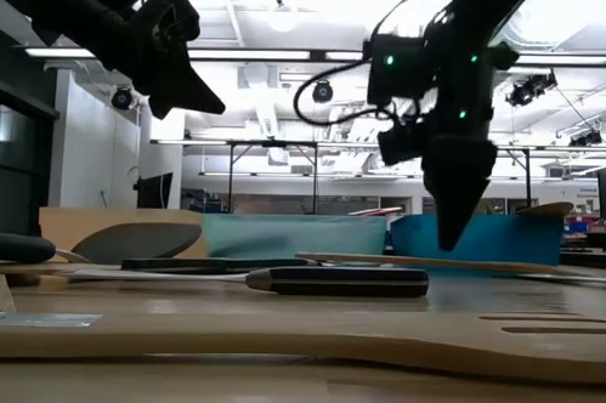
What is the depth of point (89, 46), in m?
0.431
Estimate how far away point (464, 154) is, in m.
0.334
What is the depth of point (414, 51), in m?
0.415
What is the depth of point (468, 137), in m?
0.335
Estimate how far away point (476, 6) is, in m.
0.390
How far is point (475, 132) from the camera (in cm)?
39.7
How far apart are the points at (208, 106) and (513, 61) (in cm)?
32.9
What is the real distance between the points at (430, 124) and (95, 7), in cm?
37.3
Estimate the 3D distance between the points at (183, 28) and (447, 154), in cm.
33.3
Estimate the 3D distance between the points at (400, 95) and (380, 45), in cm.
5.8
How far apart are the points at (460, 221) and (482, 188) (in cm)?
3.8
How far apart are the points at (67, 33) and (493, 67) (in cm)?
45.4
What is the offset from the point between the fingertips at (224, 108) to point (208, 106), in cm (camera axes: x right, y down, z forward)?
-1.6, -0.1, -0.9
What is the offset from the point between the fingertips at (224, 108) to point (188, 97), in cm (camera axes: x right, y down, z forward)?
-3.5, -0.7, -2.1
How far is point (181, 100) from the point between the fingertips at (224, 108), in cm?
4.9
